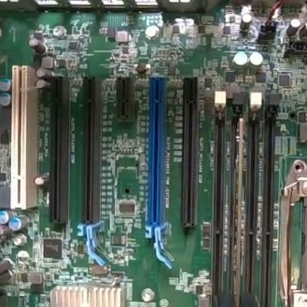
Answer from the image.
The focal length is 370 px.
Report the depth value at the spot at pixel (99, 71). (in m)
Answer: 0.243
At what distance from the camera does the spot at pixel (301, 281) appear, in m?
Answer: 0.216
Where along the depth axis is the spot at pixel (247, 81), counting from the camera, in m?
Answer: 0.226
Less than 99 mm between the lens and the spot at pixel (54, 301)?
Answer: No.
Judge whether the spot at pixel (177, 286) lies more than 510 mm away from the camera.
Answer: No.
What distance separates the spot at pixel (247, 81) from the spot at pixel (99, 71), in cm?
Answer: 9.4
